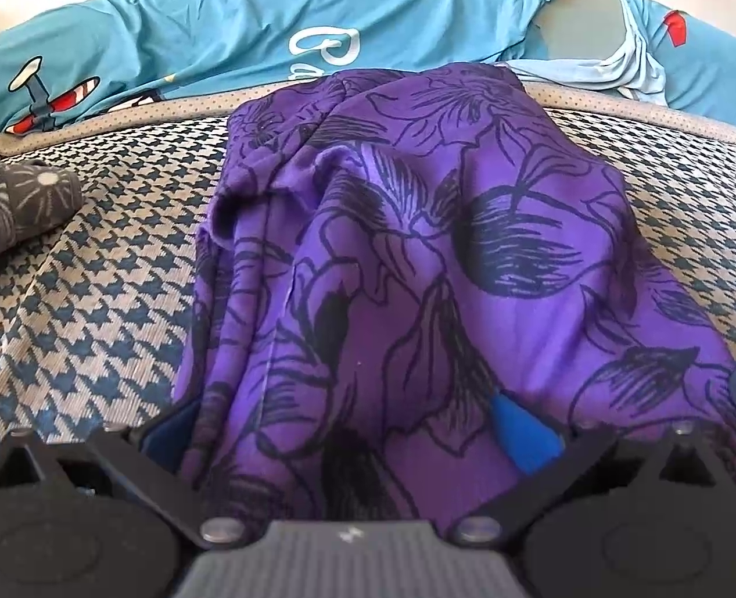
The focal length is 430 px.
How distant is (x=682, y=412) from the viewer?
11.7cm

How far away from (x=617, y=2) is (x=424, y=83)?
15.41 inches

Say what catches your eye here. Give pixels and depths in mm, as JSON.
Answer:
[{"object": "bunched teal sheet", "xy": [225, 33], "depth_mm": 385}, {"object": "purple flowered garment", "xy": [427, 248], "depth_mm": 172}]

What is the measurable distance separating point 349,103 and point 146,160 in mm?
198

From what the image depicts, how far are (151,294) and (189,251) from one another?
38 mm

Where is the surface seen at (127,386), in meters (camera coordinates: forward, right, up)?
(0.157, -0.099, -0.036)

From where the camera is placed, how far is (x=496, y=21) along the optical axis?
39.7 centimetres

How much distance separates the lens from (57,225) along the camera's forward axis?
245mm

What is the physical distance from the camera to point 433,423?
0.13m

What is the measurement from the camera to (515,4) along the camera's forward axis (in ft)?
1.25

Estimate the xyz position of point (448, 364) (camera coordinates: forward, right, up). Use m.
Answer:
(0.147, 0.028, -0.022)

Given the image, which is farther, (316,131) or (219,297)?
(316,131)

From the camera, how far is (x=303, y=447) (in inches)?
4.15

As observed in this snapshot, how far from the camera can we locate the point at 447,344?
15.3 cm

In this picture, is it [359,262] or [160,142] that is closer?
[359,262]

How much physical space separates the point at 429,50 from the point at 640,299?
0.37 m

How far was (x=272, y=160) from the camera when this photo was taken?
19.6cm

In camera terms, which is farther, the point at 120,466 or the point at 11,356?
the point at 11,356
